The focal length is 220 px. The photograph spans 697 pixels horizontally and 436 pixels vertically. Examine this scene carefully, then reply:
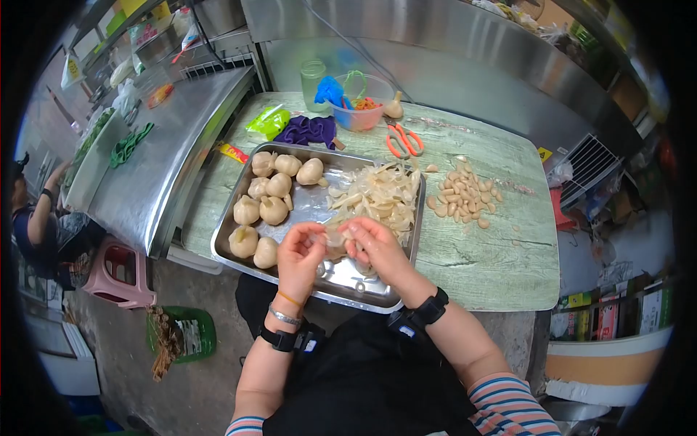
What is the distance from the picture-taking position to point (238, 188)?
0.442 meters

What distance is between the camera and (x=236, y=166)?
0.510 meters

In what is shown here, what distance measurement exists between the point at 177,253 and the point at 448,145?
1071 millimetres

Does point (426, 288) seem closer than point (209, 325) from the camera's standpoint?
Yes

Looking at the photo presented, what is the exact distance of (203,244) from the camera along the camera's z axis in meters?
0.430

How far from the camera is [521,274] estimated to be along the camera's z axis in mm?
398

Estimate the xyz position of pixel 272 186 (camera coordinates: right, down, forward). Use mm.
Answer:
(-156, -60, 421)

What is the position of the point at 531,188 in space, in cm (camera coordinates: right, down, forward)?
(51.4, -8.0, 47.7)

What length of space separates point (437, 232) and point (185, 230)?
0.590 meters

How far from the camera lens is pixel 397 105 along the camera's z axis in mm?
517

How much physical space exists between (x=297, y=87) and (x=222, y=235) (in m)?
0.520

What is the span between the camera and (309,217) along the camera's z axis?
453 millimetres

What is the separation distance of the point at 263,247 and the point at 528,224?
2.044ft

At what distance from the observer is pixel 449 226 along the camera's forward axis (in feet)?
1.460

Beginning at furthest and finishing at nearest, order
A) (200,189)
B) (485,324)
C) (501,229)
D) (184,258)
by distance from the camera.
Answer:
(485,324)
(184,258)
(200,189)
(501,229)

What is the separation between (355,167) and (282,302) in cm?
31.3

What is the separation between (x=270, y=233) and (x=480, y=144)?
59.2 centimetres

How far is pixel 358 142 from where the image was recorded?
20.80 inches

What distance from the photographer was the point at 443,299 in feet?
0.972

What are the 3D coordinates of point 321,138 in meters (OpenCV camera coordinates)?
(-0.073, -0.191, 0.522)

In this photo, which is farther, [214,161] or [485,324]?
[485,324]

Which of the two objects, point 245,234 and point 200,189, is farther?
point 200,189

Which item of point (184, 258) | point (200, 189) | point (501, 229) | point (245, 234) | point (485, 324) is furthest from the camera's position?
point (485, 324)
